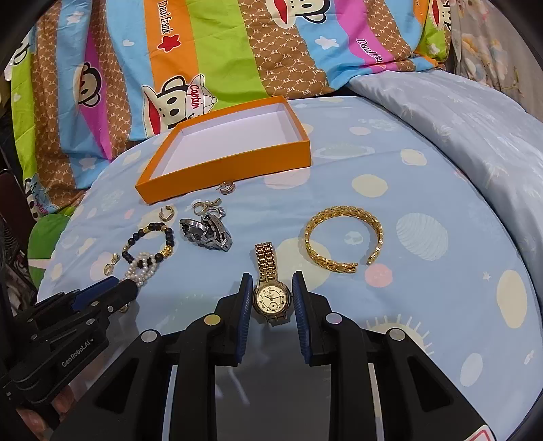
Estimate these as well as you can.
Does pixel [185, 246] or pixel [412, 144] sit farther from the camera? pixel [412, 144]
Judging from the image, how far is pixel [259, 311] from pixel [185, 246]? 4.4 in
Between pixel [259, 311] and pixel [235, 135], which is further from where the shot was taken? pixel [235, 135]
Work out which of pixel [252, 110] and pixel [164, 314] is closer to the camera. pixel [164, 314]
